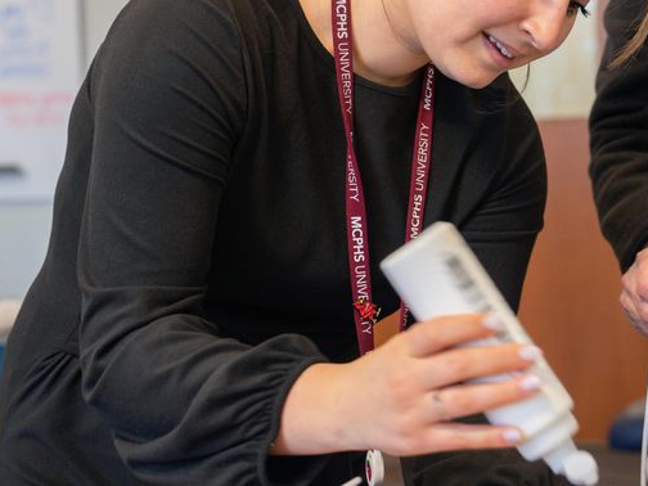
Now find how far the white gel bottle @ column 472, row 289 is from the maroon lanyard @ column 351, row 160. Give it in meters. No need to be exact. Answer in JSON. Answer: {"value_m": 0.4}
Please compare the maroon lanyard @ column 351, row 160 and the white gel bottle and say which is nearer to the camera. Answer in JSON. Answer: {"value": "white gel bottle"}
Please tell me how long the white gel bottle is. Give it in meters. No need to be exact. Answer in JSON. Answer: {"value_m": 0.2}
What's the distance to the black long-sleeve top @ column 237, row 274 from the camera position (meters)? No need to be exact. Answer in JSON. Answer: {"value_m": 2.0}
